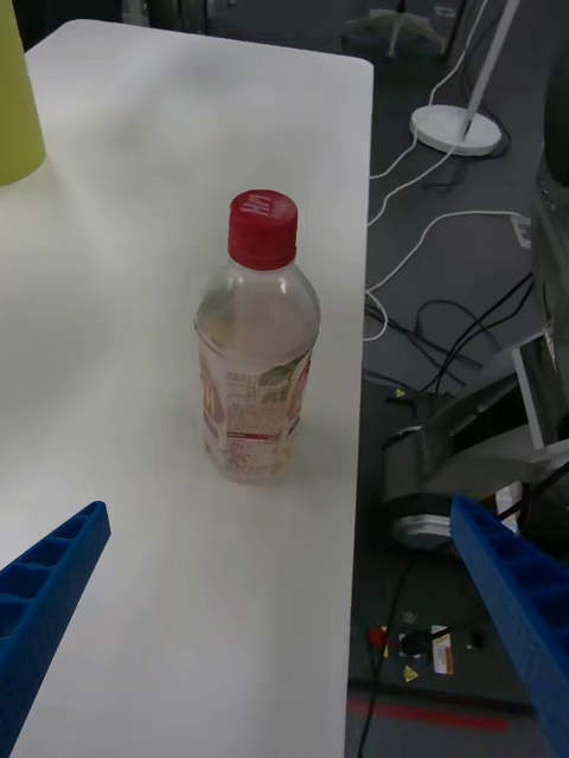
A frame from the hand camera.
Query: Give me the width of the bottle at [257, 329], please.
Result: Looks like 2.4 in.
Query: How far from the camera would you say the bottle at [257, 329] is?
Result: 8.9 in or so.
